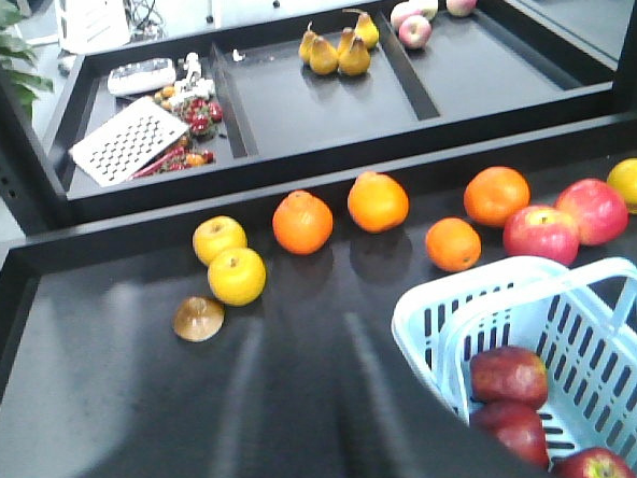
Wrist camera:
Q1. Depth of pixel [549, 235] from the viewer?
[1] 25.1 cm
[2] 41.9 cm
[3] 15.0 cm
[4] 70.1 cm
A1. 4

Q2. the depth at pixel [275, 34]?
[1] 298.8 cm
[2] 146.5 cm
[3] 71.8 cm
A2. 2

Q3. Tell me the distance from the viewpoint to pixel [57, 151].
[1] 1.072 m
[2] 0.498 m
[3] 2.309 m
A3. 1

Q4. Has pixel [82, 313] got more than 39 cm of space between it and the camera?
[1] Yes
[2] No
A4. 1

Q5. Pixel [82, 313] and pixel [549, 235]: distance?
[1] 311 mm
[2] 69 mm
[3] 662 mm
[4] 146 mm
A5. 3

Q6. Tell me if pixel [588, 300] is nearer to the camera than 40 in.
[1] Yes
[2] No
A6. 1

